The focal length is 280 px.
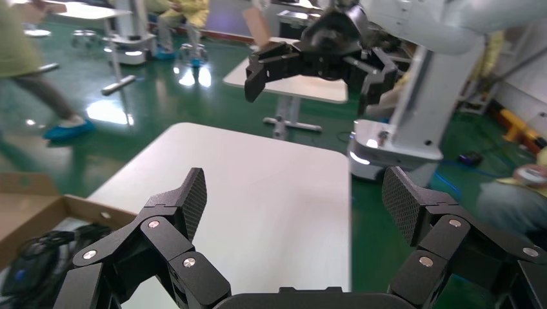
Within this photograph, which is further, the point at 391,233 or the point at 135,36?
the point at 135,36

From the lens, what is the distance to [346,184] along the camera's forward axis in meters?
0.77

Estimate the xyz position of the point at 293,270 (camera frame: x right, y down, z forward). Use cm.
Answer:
(3.7, 21.5, 53.3)

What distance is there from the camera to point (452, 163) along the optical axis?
2.61 m

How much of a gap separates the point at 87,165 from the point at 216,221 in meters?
1.87

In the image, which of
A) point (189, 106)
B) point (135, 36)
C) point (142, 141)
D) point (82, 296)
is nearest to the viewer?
point (82, 296)

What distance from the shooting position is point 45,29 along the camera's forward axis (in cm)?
487.6

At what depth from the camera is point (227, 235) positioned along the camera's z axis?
1.918 feet

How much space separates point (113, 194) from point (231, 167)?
0.965 feet

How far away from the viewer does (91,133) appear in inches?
93.21

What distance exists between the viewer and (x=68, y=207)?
58.2cm

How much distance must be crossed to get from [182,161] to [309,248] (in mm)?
429

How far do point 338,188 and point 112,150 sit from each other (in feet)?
6.71

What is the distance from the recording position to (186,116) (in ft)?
9.06

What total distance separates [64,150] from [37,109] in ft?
3.01

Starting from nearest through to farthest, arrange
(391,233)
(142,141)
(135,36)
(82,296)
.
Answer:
(82,296) → (391,233) → (142,141) → (135,36)

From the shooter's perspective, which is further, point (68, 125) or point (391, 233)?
point (68, 125)

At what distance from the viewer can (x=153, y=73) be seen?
365.9 cm

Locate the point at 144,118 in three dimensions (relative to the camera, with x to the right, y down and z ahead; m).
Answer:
(-1.231, -0.374, 2.656)

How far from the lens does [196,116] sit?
9.068 ft

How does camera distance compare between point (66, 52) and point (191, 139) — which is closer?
point (191, 139)

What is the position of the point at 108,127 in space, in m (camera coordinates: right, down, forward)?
(-1.471, -0.274, 2.467)

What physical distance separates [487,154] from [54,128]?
4007 mm
